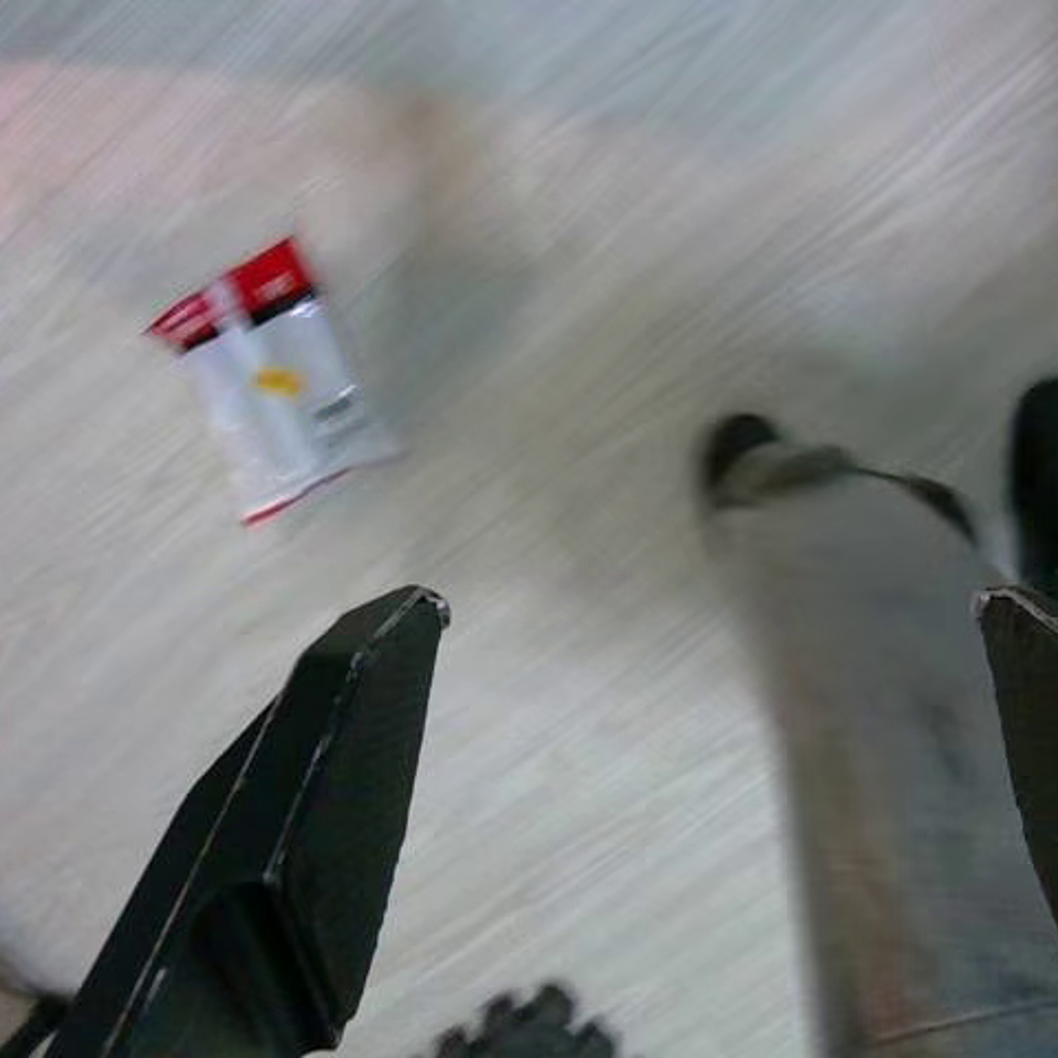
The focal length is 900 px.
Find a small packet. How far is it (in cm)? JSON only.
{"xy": [296, 424], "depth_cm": 63.4}
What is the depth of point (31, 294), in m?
0.636
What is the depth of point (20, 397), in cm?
64.7
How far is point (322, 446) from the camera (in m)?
0.636
